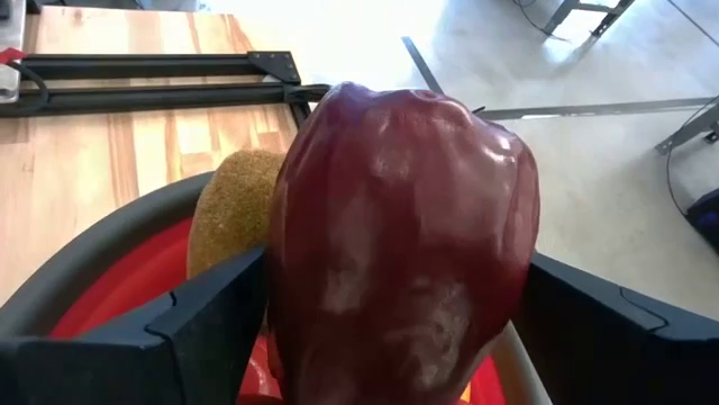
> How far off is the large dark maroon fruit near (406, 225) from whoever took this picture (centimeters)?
Looks like 7.7 centimeters.
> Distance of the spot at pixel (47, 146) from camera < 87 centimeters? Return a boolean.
true
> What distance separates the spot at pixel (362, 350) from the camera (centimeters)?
The spot at pixel (362, 350) sits about 8.3 centimeters away.
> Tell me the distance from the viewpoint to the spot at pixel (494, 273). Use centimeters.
About 8.0 centimeters from the camera.
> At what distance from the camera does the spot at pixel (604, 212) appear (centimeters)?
Depth: 189.3 centimeters.
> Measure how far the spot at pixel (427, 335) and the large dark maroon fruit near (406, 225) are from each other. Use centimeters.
Straight line: 2.6 centimeters.
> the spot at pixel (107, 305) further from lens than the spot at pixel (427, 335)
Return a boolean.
true
